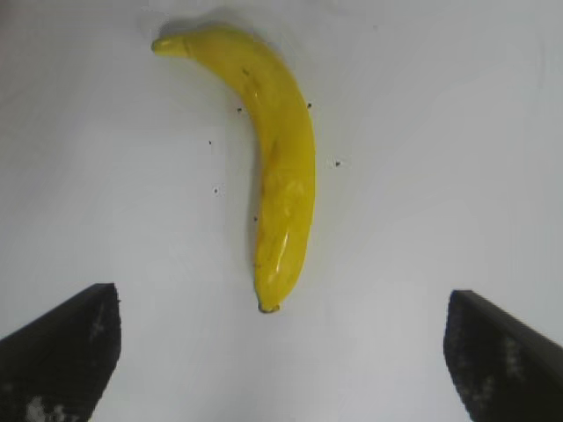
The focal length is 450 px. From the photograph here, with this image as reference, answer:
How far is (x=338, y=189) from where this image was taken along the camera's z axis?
1.008 ft

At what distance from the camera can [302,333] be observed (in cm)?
31.2

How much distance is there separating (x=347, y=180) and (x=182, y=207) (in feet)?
0.37

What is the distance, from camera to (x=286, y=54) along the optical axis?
0.990ft

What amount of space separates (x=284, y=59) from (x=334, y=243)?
5.06 inches

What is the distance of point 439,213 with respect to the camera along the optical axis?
309 millimetres

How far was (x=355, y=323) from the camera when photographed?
31.2 centimetres

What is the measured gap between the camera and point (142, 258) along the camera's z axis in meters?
0.31

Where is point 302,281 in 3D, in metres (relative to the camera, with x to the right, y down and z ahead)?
(0.012, 0.055, 0.310)

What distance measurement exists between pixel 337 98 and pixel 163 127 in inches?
4.66

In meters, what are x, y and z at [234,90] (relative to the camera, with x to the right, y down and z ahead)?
(-0.031, -0.068, 0.278)

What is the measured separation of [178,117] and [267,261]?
11.4 centimetres

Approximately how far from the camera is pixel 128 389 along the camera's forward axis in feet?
1.02

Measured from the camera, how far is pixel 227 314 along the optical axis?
31.0cm

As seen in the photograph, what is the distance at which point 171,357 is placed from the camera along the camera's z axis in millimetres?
311

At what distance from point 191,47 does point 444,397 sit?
290 millimetres

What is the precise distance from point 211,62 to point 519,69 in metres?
0.20

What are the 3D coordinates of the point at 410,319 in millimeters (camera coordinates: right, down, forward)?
(87, 82, 313)
